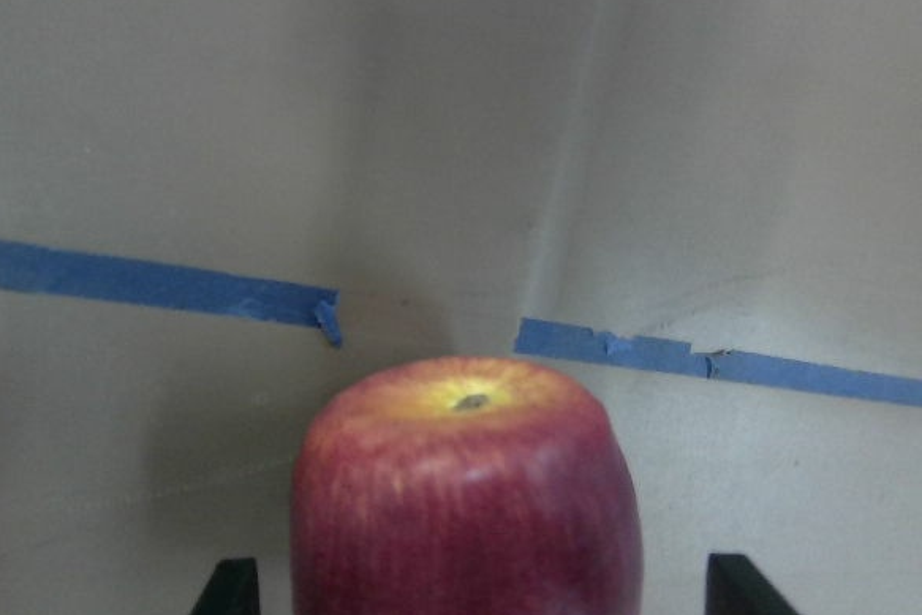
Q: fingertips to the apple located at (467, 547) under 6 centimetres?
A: yep
